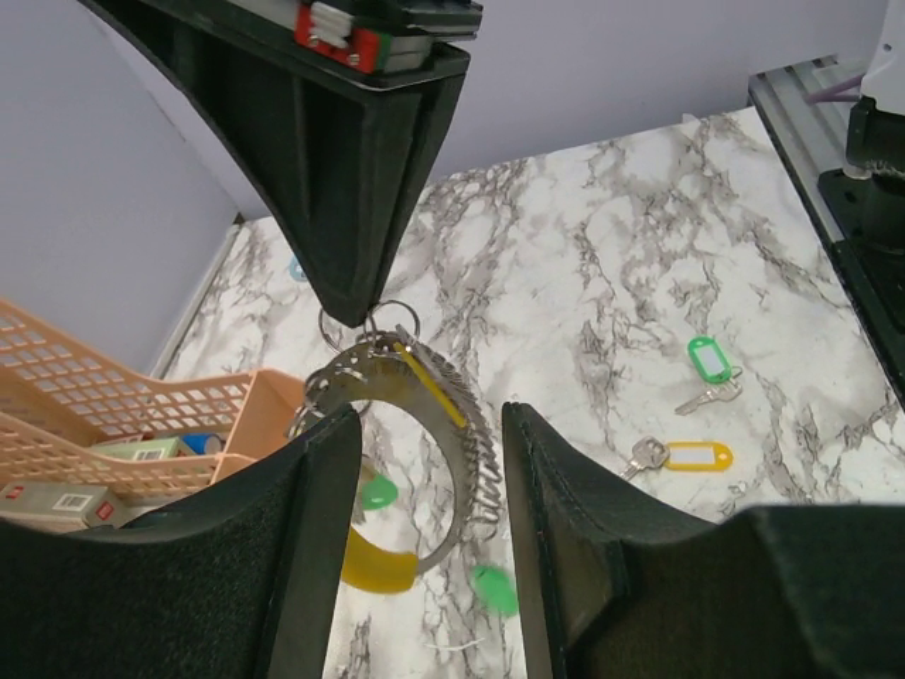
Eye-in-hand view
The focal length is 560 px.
From the green-tagged key at (709, 360), the jaws are off to the left as seen in the photo.
With respect to the fingertips, the yellow-tagged key at (689, 456) shows up on the right side of the frame.
